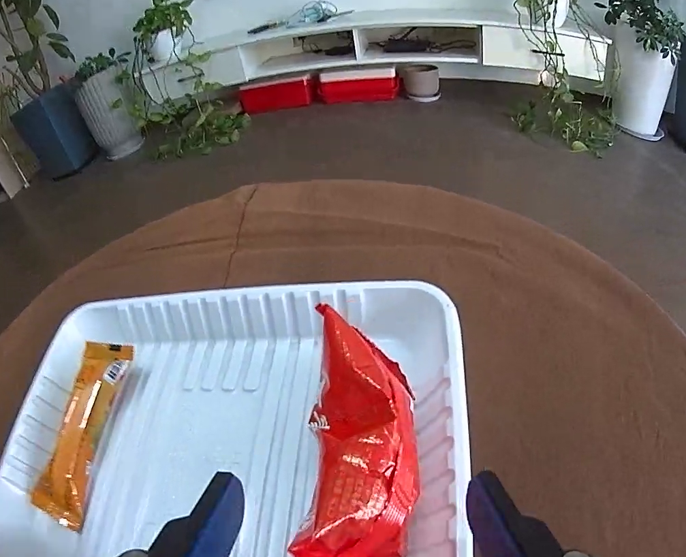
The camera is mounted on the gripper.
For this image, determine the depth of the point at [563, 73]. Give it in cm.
135cm
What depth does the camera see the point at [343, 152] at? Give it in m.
1.46m
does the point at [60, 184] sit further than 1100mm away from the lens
yes
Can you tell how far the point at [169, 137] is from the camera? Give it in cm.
186cm
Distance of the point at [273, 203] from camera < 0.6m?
yes
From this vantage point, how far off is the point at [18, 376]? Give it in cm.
28cm
